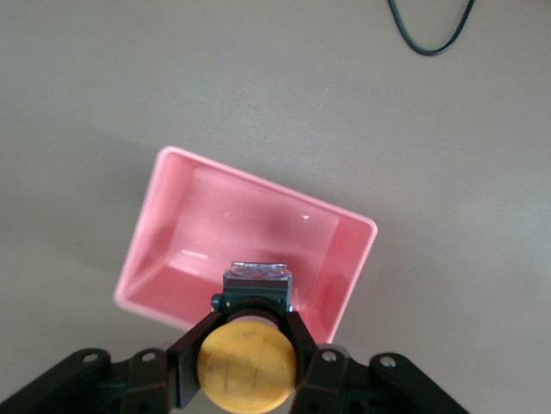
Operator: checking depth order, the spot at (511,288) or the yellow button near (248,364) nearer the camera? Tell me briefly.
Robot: The yellow button near (248,364) is closer.
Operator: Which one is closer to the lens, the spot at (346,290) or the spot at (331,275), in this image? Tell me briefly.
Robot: That would be the spot at (346,290).
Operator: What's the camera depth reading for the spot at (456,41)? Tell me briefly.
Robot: It's 26.3 cm away.
